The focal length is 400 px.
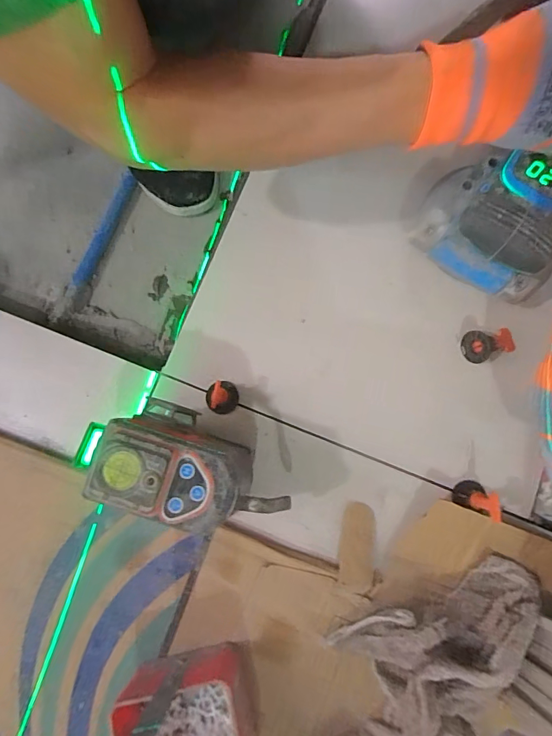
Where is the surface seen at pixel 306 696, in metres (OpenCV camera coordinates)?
(0.028, 0.297, 0.364)

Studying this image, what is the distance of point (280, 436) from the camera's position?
40.9 cm

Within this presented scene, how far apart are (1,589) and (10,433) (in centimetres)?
14.3

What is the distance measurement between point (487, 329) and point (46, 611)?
20.25 inches

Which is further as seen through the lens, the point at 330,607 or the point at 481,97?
the point at 330,607

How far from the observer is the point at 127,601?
37.8 centimetres

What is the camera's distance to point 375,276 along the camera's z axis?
1.425ft

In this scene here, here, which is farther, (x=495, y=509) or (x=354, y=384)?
(x=354, y=384)

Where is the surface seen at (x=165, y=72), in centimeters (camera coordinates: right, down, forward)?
(-6.2, -16.6, 22.7)

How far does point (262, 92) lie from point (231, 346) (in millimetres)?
227

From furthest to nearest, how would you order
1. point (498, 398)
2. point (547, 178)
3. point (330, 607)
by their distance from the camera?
point (498, 398), point (330, 607), point (547, 178)

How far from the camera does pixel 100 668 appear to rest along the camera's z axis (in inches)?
14.55

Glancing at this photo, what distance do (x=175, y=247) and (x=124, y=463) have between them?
28.1 centimetres

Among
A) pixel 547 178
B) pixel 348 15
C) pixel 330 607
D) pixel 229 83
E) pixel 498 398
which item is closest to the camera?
pixel 229 83

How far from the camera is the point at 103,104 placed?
0.224m

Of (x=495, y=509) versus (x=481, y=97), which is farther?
(x=495, y=509)

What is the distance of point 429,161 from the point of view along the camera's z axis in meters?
0.446

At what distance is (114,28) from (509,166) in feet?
1.006

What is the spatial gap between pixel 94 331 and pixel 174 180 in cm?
19.1

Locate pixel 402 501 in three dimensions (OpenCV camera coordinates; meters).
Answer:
(0.125, 0.131, 0.397)

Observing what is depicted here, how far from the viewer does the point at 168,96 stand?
232 millimetres

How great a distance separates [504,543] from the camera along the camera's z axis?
37.8cm

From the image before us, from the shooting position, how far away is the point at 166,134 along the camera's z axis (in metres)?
0.247
